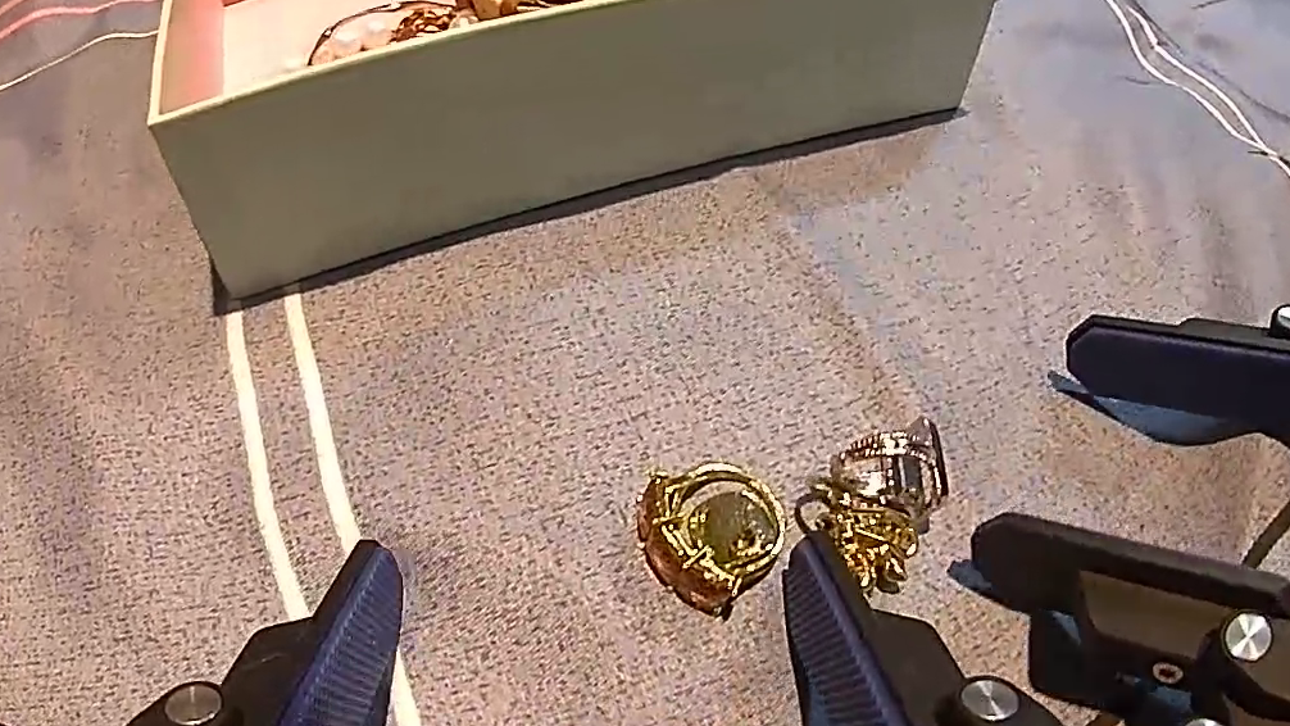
With respect to the box at <811, 5>, what is the relative position of the gold charm at <712, 526> along the camera's left/right, up/down and forward/back axes? [mm] Count right and down and forward as positive.

[-27, 101, -31]

The gold charm wider than 10 millimetres? Return a boolean.

true

